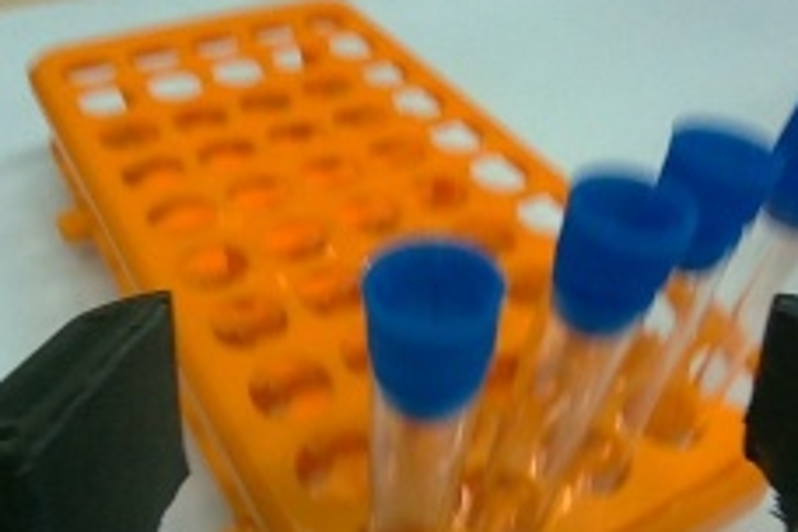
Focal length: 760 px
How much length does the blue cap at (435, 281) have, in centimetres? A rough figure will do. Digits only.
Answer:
2
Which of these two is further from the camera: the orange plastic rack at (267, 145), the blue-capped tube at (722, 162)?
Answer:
orange plastic rack
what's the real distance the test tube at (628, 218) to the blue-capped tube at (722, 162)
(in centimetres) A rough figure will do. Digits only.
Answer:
2
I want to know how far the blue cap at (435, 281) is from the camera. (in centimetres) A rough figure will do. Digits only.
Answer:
9
